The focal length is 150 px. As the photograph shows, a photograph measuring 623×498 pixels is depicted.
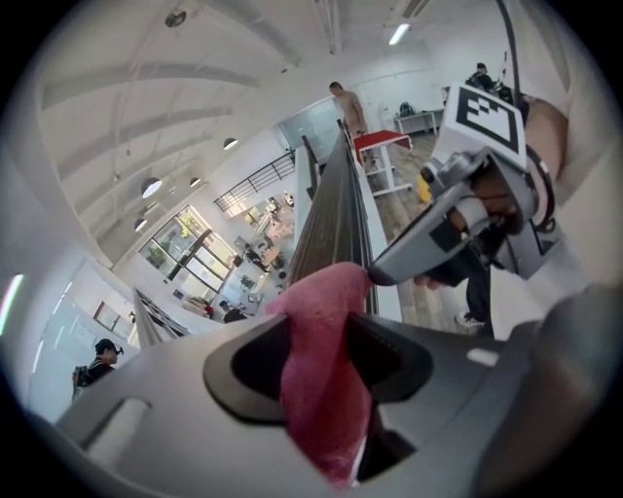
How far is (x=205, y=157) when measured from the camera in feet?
14.152

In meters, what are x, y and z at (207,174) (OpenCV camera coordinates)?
(-4.469, -3.030, 5.141)

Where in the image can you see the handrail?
(335, 219)

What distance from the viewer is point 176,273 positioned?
4385 mm

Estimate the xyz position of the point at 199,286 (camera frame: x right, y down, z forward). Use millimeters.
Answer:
(-4722, 1734, 5112)

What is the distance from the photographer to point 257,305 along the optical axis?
12.019 ft

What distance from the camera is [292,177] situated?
16.023ft

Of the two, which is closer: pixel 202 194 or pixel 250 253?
pixel 250 253

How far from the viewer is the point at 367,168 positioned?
87.65 inches

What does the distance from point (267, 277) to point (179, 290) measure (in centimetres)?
356.3

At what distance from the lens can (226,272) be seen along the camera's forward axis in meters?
6.364

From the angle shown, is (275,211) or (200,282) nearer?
(200,282)

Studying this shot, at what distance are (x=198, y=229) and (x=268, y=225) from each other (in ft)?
12.493

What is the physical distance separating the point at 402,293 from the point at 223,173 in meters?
6.976

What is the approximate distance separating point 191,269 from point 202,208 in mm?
2764

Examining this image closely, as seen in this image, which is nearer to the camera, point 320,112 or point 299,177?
point 299,177

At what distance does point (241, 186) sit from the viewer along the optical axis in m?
5.472

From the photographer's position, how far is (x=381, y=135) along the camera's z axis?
4.907 ft

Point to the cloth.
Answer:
[326, 331]
